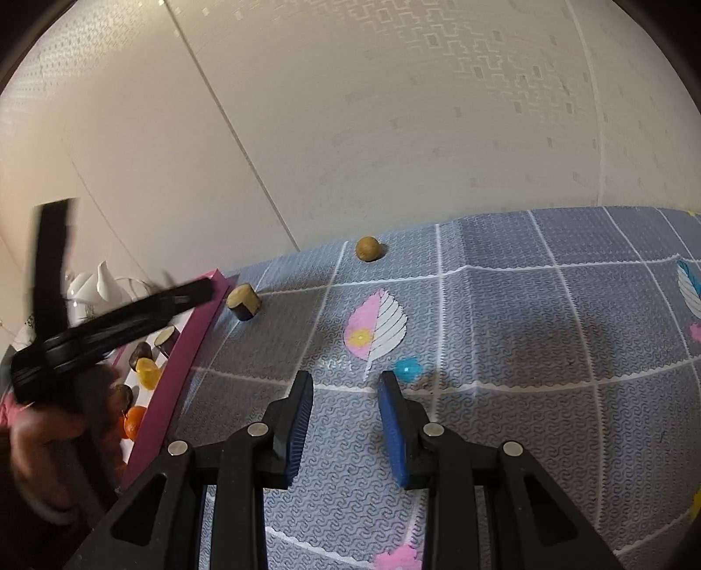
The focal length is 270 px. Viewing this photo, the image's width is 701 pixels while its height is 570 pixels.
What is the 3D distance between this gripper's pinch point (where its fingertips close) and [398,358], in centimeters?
5.9

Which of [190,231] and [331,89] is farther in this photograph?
[190,231]

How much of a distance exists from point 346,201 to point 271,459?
0.893 feet

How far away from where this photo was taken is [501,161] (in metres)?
0.21

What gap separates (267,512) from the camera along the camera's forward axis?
12.5 cm

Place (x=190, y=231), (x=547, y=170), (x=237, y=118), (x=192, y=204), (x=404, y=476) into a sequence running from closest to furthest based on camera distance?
(x=404, y=476), (x=547, y=170), (x=237, y=118), (x=192, y=204), (x=190, y=231)

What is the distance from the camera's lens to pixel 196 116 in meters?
0.23

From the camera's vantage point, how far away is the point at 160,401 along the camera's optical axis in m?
0.20

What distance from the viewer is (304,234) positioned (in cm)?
33.4

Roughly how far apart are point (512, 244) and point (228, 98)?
12.90 inches

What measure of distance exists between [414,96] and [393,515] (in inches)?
12.23

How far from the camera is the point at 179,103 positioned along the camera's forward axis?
21.2 centimetres

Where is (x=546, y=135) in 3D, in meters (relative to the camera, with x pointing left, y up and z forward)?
(-0.197, 0.166, 0.168)

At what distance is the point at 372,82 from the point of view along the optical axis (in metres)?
0.18

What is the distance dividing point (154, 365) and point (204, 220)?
0.22 m

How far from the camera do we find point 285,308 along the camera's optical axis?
0.27 metres

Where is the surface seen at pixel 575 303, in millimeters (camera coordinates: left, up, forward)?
(-166, 1, 142)

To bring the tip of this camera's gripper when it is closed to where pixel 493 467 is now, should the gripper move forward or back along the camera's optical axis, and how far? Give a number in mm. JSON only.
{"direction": "back", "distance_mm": 65}

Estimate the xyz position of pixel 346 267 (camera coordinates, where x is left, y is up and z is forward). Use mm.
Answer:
(-1, 39, 275)

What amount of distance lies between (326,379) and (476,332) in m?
0.11

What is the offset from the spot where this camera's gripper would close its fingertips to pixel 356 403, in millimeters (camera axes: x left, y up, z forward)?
(-6, -26, 35)

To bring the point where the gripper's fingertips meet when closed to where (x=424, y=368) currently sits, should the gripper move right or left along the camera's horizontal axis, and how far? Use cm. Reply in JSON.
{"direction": "right", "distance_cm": 4.9}

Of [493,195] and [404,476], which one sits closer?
[404,476]

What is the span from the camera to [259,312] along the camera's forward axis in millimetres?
277

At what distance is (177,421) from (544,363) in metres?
0.30

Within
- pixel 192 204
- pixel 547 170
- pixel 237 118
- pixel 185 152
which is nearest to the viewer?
pixel 547 170

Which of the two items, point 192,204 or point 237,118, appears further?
point 192,204
